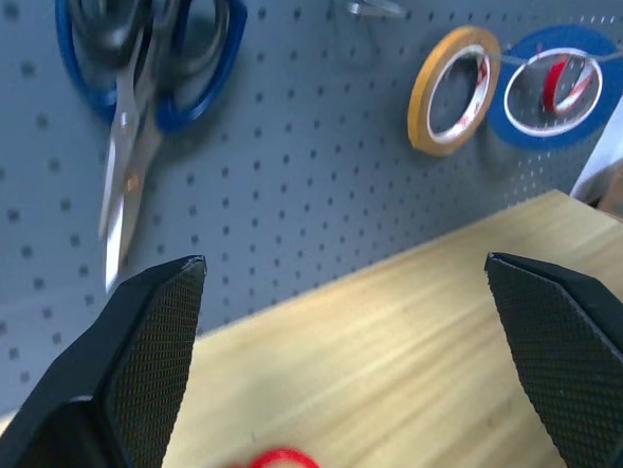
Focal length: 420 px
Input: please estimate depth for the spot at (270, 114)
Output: 28.7 cm
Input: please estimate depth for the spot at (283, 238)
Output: 37.8 cm
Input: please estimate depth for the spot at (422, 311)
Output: 40.5 cm
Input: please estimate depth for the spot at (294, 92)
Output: 28.7 cm
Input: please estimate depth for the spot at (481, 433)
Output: 31.9 cm
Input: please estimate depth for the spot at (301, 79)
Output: 28.5 cm
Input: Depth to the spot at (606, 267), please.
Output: 49.1 cm
